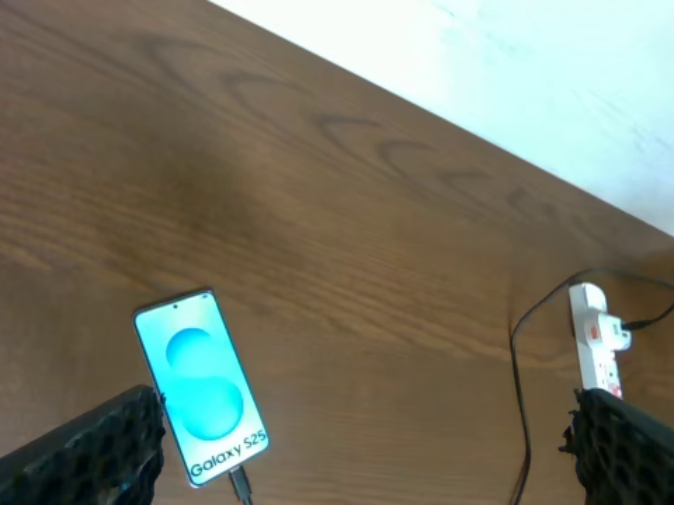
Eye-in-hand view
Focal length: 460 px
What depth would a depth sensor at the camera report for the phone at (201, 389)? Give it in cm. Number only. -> 38.1
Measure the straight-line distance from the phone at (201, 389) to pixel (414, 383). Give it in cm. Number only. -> 22.6
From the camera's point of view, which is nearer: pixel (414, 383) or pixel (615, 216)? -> pixel (414, 383)
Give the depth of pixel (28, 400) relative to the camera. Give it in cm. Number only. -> 33.1
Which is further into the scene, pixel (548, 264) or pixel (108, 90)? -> pixel (548, 264)
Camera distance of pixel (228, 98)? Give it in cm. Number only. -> 50.0
